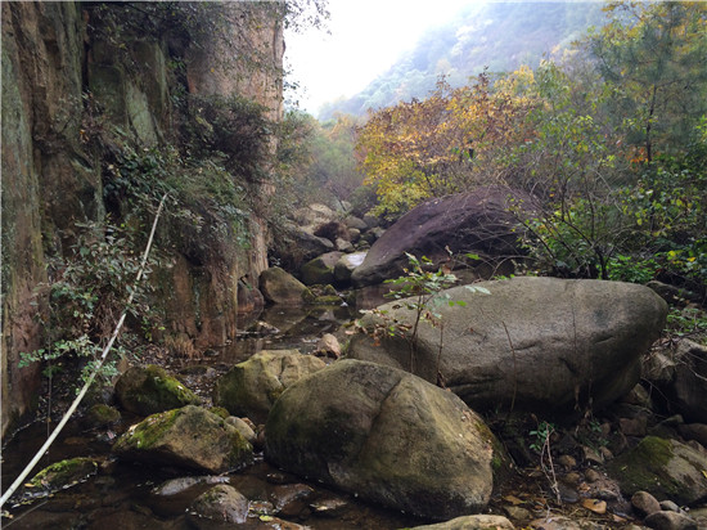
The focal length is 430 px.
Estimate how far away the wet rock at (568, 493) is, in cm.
310.2
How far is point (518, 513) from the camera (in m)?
2.848
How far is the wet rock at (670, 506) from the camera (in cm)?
286.3
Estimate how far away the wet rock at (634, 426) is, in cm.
383.0
